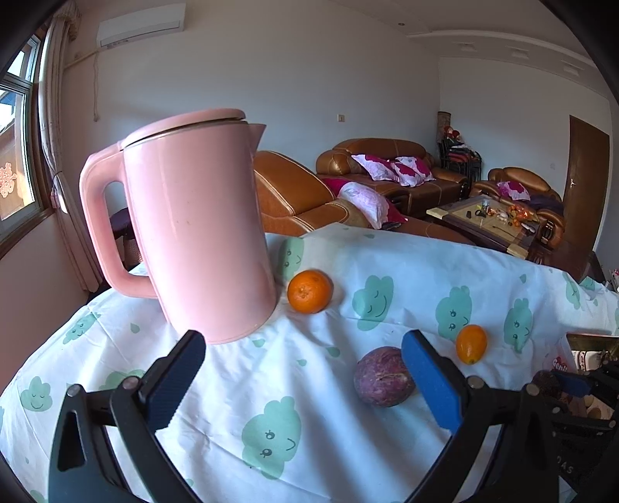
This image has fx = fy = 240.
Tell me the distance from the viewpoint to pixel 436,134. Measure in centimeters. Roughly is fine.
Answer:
Somewhere near 338 cm.
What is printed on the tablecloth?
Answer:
Green smiling cloud shapes
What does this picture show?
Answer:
A robot gripper's view of a cloth-covered surface with a pink kettle, two orange fruits and a round purple item, with brown leather sofas in the room behind.
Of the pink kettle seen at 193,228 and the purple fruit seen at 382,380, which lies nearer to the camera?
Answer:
The purple fruit, it seems.
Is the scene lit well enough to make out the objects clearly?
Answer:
Yes, it is well lit
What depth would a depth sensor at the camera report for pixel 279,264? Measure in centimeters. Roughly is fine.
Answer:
It's roughly 31 cm from the lens.
